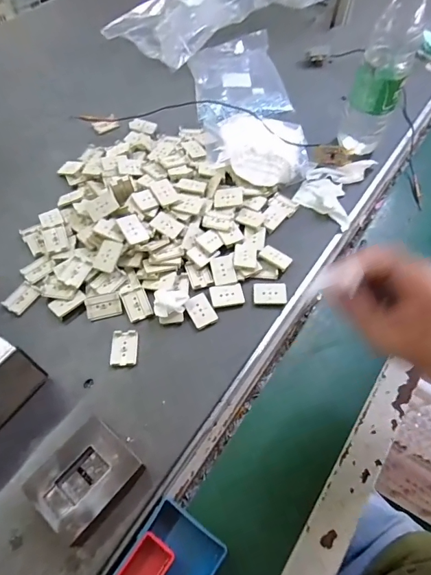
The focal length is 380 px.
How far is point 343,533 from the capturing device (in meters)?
0.356

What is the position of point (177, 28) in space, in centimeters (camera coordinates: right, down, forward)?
(-6.8, -46.0, 68.2)

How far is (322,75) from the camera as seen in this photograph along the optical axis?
715mm

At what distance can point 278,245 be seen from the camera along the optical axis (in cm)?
49.5

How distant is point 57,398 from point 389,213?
50.5 centimetres

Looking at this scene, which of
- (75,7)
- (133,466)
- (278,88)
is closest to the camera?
(133,466)

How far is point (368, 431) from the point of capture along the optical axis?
0.405 m

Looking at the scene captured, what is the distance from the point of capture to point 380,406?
1.367 ft

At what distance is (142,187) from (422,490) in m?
0.867

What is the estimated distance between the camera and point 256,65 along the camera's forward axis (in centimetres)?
68.5

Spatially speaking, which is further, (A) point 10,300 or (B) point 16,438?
(A) point 10,300

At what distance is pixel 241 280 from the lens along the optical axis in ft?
1.495

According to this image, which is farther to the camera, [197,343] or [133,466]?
[197,343]

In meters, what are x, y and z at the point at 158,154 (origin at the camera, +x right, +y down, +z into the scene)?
(-0.081, -0.189, 0.546)

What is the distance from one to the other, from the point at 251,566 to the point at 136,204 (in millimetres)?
442

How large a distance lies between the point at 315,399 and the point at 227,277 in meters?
0.190

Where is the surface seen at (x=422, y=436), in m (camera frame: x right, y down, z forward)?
(0.365, 0.263, 0.677)

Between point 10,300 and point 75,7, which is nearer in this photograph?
point 10,300

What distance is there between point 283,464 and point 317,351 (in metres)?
0.146

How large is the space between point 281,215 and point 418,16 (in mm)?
264

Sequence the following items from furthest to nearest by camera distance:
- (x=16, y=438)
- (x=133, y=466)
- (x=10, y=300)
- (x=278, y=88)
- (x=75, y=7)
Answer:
(x=75, y=7)
(x=278, y=88)
(x=10, y=300)
(x=16, y=438)
(x=133, y=466)

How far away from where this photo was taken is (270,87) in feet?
2.170

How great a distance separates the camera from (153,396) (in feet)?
1.274
